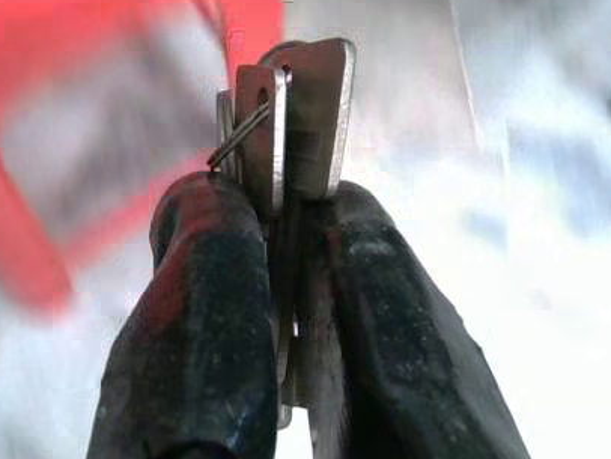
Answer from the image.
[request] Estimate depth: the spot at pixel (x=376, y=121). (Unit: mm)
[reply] around 775 mm
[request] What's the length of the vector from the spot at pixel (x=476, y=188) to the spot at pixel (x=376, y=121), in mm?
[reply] around 148 mm
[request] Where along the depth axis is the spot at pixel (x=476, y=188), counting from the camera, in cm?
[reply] around 77.7 cm
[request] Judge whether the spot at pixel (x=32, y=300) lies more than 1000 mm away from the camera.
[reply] no
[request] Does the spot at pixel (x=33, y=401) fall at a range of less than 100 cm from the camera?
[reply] yes
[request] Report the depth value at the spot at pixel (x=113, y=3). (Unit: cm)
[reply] around 27.3 cm
